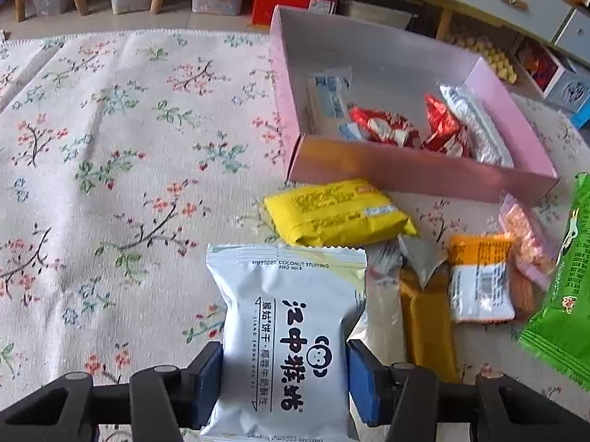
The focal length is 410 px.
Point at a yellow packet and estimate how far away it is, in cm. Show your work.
Location: (342, 212)
Opposite edges: (274, 224), (396, 206)
Apparent size = √((396 - 274)² + (224 - 206)²) = 123 px
Real size ≈ 7.5 cm
Distance from the camera = focal length × real size / apparent size = 410 × 7.5 / 123 = 25.0 cm
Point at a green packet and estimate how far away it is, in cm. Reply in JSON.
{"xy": [578, 332], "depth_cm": 14.7}
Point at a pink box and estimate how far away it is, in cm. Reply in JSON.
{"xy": [397, 67], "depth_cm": 39.6}
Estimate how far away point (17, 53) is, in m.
0.312
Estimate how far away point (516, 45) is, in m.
1.240
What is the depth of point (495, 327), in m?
0.253
